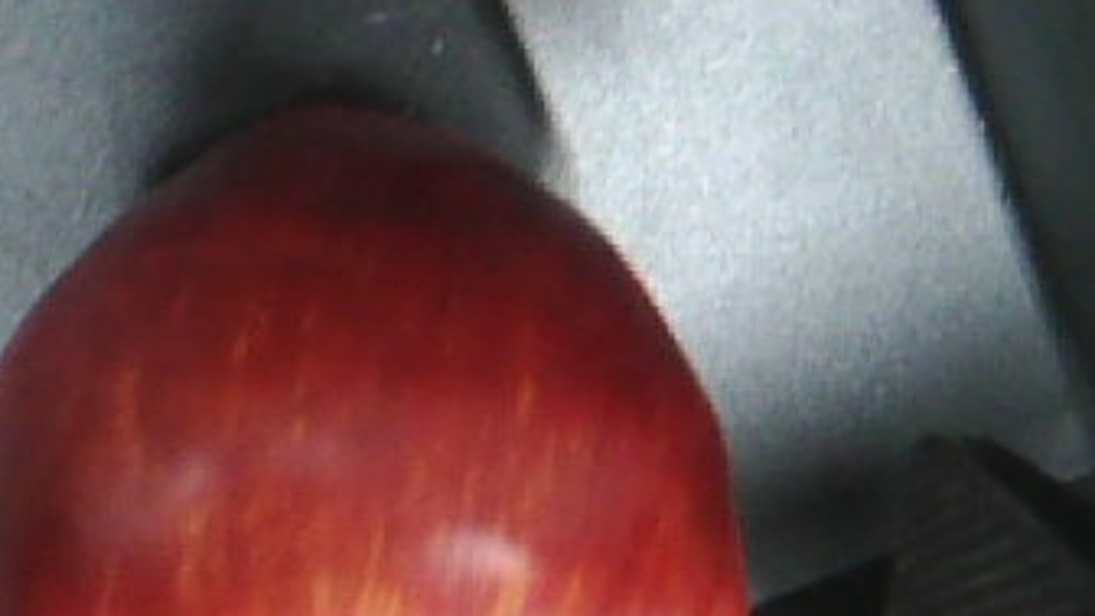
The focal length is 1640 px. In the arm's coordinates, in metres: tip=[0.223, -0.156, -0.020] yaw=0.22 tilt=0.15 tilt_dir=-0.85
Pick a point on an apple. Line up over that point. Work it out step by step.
Apple: at (334, 614)
Going straight down, the gripper lands at: (386, 571)
Gap right in the picture ~ -0.004 m
Gap up in the picture ~ 0.000 m
Picture right, in the arm's axes = (cos(yaw), sin(yaw)) = (cos(0.22), sin(0.22)) = (0.976, 0.218)
Picture up, in the arm's axes = (-sin(yaw), cos(yaw)) = (-0.218, 0.976)
Move = gap right * picture right + gap up * picture up = -0.004 * (0.976, 0.218) + 0.000 * (-0.218, 0.976) = (-0.004, -0.001) m
Target = tip + move = (0.223, -0.156) + (-0.004, -0.001) = (0.219, -0.157) m
Length of the move = sqrt((-0.004)**2 + (-0.001)**2) = 0.004 m
Lined up already (within 0.02 m)? 0.004 < 0.02, so yes
